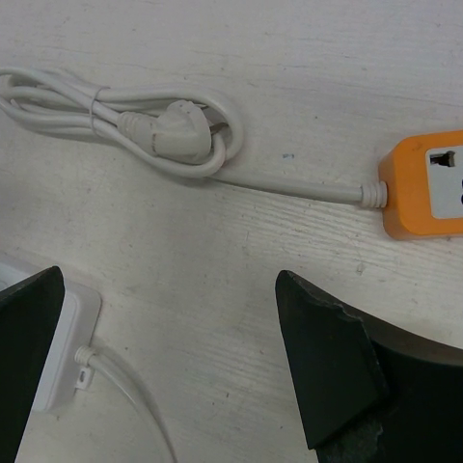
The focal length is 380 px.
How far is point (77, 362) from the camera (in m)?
0.239
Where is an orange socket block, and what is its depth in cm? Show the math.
Location: (410, 217)
Edges: (434, 133), (442, 235)
Apparent size = sqrt((442 - 434)^2 + (235 - 133)^2) = 102 px
True size ≈ 4.8 cm
Distance from the camera = focal length * true size / apparent size = 380 * 4.8 / 102 = 17.9 cm
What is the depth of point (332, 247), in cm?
21.5
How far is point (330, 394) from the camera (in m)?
0.096
